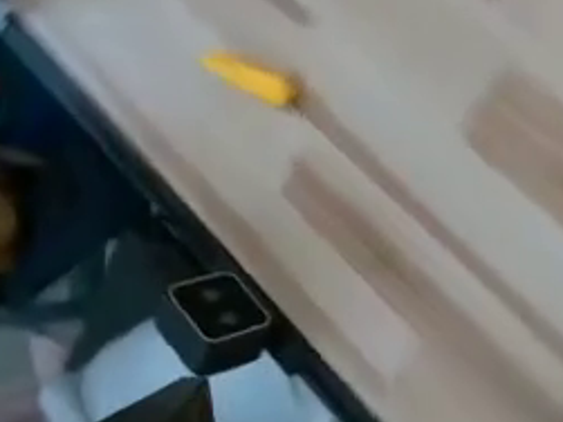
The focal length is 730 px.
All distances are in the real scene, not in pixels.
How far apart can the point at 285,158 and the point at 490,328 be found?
0.14m

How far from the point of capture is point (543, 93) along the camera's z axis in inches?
10.93

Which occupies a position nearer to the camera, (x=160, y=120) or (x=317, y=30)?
(x=317, y=30)

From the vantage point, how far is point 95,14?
1.638ft

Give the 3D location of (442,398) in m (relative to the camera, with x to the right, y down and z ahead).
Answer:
(0.076, 0.088, 0.327)

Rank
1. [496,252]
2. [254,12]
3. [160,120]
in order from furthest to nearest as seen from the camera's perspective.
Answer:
[160,120] → [254,12] → [496,252]

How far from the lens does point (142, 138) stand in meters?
0.48

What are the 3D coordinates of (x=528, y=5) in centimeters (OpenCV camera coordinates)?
(9.6, -7.9, 27.9)

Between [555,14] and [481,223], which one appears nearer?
[555,14]

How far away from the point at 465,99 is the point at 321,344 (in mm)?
151

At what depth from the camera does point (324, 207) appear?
369 millimetres

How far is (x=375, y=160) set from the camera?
1.122ft

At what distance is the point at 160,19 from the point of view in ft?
1.47

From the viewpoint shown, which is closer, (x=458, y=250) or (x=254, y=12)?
(x=458, y=250)

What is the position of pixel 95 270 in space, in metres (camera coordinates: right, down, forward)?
(-0.299, 0.101, 1.239)

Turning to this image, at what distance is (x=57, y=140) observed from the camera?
3.787 ft

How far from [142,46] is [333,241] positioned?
184 millimetres

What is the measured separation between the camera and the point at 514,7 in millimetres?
283

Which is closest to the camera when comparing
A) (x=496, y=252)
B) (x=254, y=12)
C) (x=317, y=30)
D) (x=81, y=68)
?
(x=496, y=252)

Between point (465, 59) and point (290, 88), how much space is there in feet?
0.33

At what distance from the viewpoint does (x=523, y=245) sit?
11.41 inches

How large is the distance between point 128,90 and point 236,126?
10.3 cm

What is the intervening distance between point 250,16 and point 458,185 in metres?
0.15
